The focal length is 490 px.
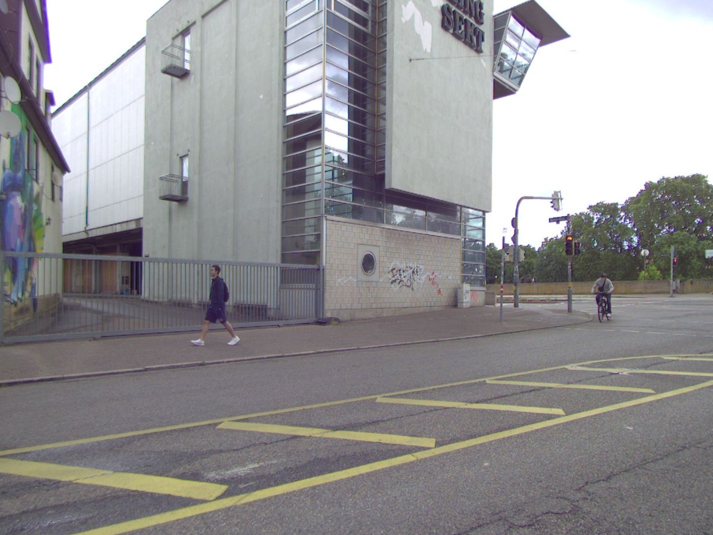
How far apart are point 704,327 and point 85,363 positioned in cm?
1500

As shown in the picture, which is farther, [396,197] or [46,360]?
[396,197]

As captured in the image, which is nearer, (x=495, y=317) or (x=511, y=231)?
(x=495, y=317)

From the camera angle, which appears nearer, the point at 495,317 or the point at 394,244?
the point at 495,317

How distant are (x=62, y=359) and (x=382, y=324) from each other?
30.8ft

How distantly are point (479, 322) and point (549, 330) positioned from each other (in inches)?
110

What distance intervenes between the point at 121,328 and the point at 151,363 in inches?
155

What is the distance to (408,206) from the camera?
71.6 feet

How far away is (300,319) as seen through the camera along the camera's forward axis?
17.1 meters

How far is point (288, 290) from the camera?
18522 mm

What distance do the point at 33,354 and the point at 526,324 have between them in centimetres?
1352

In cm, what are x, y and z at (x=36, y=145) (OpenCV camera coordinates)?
(-1183, -432, 1746)

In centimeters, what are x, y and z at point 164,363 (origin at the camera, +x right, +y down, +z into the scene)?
(-357, 171, 884)

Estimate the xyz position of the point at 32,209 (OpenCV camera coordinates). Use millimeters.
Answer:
(-11263, -1961, 16352)

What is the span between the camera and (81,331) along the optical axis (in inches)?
443

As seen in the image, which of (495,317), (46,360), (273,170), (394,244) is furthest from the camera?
(394,244)

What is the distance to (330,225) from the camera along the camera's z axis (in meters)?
17.9

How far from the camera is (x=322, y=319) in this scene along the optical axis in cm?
1663

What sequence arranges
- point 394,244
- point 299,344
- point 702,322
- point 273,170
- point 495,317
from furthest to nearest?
point 394,244
point 273,170
point 495,317
point 702,322
point 299,344

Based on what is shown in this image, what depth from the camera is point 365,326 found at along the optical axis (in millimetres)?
15149

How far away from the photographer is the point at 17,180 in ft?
46.7

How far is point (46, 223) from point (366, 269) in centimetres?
1320

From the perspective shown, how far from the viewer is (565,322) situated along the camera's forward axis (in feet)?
54.0
